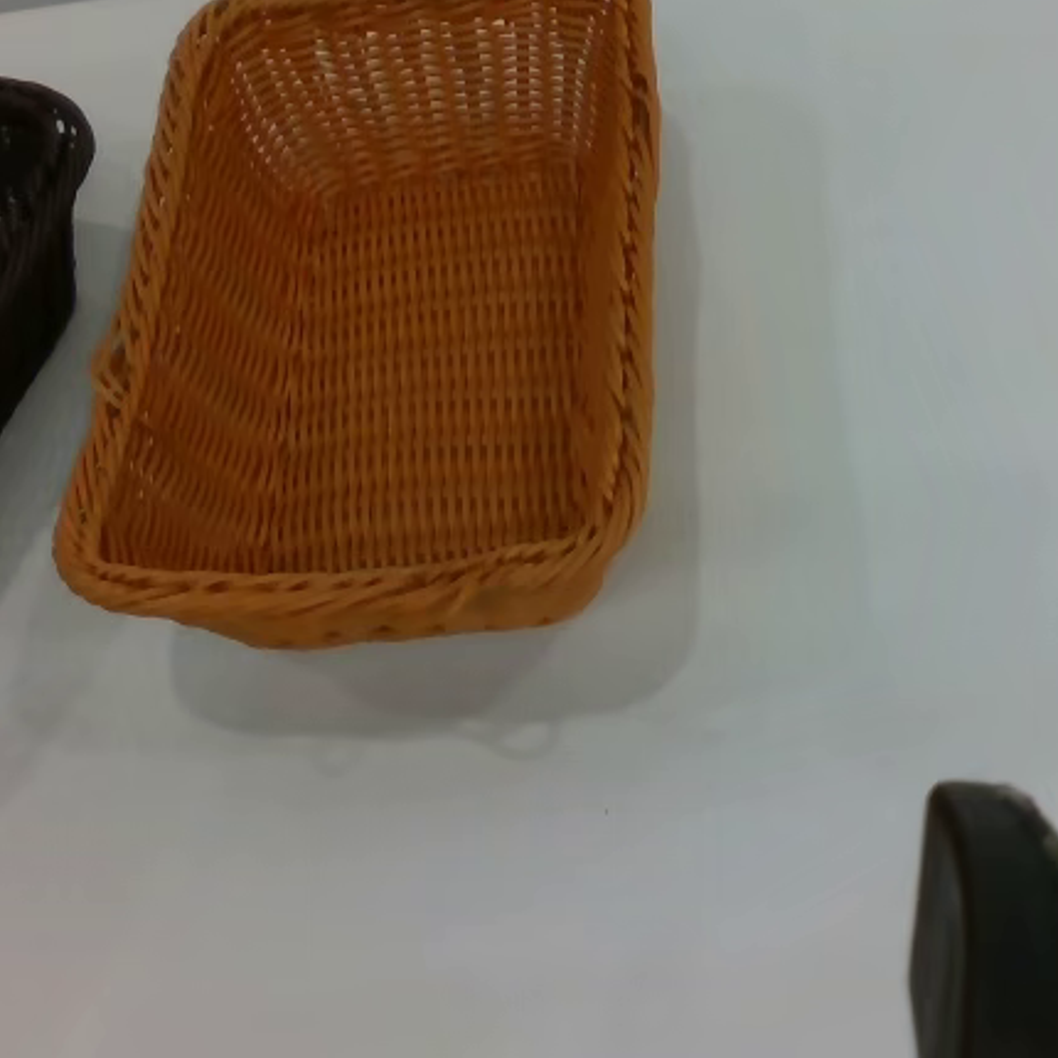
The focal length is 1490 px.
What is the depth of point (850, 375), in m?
0.611
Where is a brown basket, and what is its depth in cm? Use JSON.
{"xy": [389, 294], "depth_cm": 66.8}
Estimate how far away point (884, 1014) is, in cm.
47.9
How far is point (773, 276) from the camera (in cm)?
64.3
